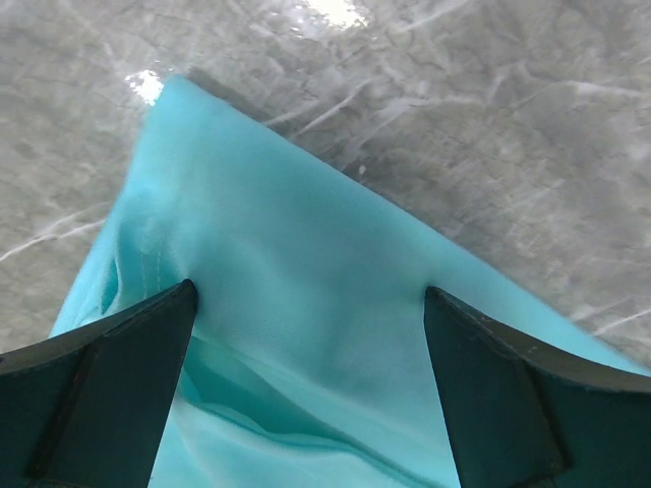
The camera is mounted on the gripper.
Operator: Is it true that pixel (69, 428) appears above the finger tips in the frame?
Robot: No.
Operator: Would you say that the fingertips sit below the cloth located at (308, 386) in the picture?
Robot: No.
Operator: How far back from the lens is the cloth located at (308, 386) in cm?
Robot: 17.7 centimetres.
